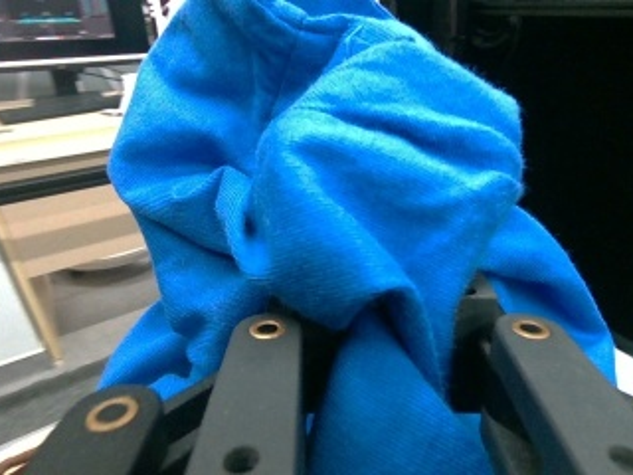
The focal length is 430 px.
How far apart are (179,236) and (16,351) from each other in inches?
62.65

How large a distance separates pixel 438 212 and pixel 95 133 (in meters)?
1.346

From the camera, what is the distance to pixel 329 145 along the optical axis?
0.249 feet

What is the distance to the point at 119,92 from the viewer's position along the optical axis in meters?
1.633

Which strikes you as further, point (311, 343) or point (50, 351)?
point (50, 351)

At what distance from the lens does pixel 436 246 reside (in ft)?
0.254

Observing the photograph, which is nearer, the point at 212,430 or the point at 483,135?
the point at 212,430

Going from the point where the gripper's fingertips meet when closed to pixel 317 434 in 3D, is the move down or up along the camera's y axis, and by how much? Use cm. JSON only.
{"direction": "down", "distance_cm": 2.8}

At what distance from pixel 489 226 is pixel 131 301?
1820 mm

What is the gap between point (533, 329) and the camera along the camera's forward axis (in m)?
0.074

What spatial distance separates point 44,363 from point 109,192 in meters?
0.604

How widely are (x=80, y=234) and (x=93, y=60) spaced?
24.99 inches

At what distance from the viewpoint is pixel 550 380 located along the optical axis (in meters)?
0.060

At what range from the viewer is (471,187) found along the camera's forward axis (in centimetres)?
7.6

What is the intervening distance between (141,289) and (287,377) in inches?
73.58

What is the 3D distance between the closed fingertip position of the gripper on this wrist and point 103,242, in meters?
1.467

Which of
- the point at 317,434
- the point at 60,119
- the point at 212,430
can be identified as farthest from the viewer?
the point at 60,119

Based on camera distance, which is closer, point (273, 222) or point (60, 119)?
point (273, 222)

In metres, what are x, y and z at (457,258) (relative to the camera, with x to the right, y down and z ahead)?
(0.026, 0.004, 0.077)

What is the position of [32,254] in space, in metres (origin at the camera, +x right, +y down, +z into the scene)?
(-0.843, 0.050, 1.297)

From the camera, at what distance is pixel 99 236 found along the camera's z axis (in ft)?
4.551

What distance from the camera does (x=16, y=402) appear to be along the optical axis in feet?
4.357

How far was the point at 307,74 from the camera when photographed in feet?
0.349

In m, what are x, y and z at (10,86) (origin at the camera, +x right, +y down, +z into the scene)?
(-1.097, -0.544, 1.569)

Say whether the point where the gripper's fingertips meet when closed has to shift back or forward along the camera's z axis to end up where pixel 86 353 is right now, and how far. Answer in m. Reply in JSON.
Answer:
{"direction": "forward", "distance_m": 1.354}

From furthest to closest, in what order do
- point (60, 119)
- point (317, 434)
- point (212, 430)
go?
point (60, 119), point (317, 434), point (212, 430)

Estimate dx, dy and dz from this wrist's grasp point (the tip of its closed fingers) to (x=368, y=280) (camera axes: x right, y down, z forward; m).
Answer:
(-0.004, 0.000, -0.040)
